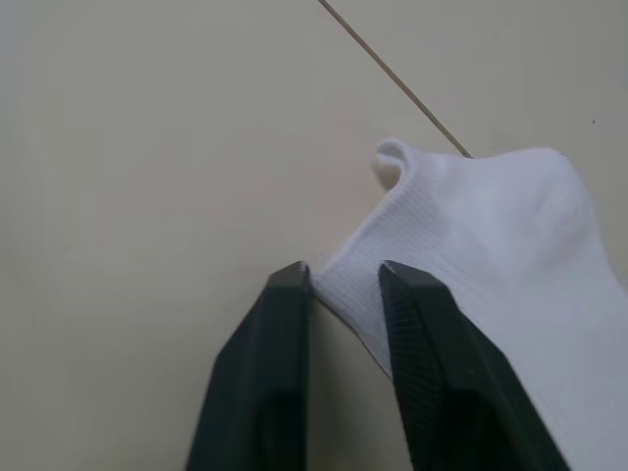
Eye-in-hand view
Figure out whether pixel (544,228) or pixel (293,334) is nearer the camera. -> Pixel (293,334).
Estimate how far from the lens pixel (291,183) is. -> About 116 mm from the camera.
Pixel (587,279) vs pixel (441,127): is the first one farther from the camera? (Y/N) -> N
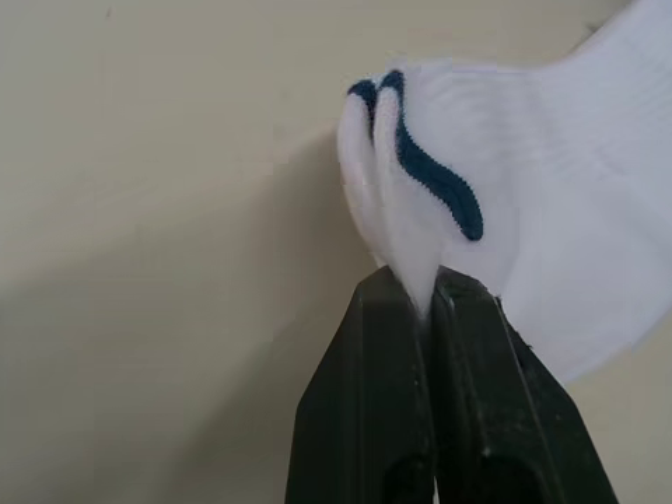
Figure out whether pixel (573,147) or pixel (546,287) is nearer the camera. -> Pixel (546,287).
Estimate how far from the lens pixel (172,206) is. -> About 122 mm from the camera.
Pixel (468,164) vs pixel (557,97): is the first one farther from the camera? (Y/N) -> N
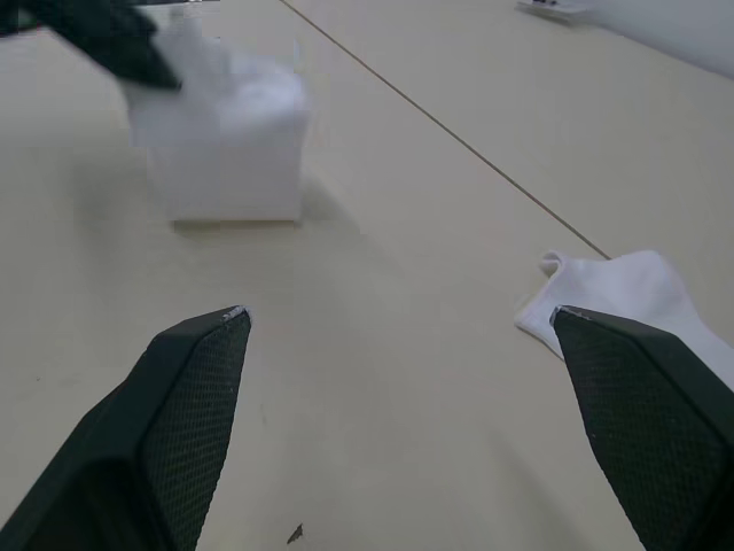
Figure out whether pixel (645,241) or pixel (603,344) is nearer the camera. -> Pixel (603,344).
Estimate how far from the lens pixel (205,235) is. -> About 258 mm from the camera.
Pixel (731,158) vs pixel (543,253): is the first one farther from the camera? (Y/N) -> Y
